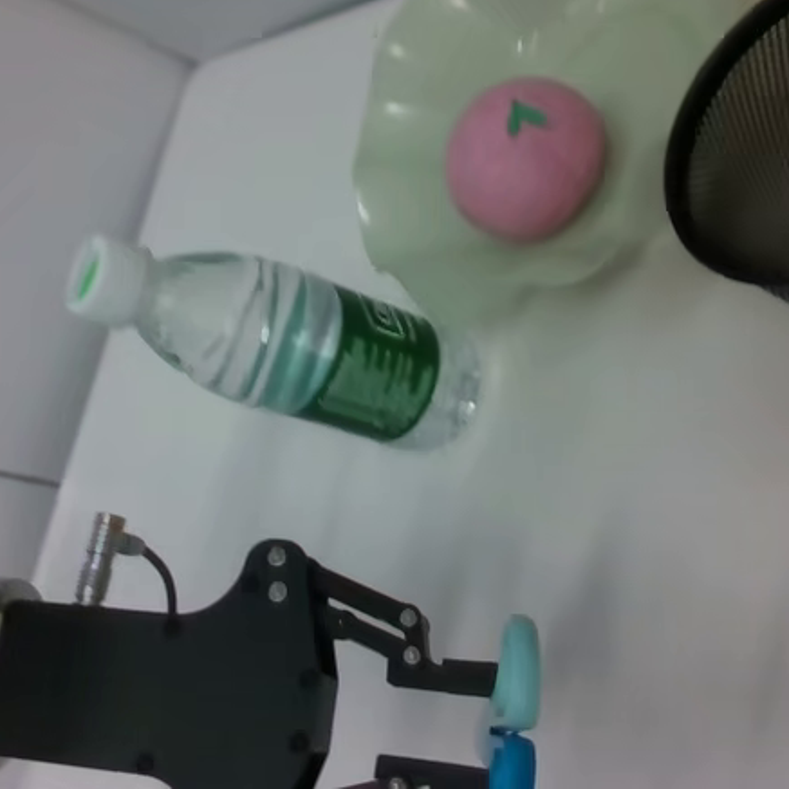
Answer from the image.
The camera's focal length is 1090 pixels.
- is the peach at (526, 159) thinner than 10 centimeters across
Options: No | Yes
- Yes
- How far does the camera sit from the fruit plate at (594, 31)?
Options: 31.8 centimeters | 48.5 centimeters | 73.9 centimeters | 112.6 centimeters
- 48.5 centimeters
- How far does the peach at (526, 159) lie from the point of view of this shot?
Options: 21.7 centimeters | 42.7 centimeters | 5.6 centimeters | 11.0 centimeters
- 42.7 centimeters
